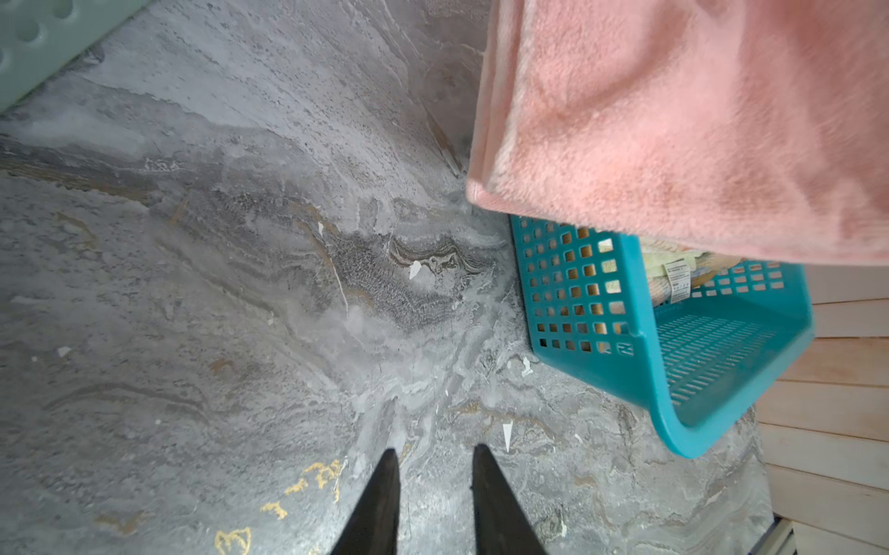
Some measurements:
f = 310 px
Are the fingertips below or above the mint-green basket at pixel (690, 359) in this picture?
below
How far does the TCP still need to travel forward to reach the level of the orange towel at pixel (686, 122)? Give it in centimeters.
approx. 8.9 cm
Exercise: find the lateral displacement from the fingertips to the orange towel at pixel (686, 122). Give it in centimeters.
11.2 cm to the right
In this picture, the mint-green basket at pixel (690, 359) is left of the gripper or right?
right
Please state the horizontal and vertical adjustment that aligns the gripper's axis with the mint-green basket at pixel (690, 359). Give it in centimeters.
20.5 cm to the right, 7.1 cm down
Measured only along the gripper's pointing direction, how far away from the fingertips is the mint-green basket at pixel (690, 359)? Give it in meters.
approx. 0.132 m
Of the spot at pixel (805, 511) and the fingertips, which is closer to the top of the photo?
the fingertips
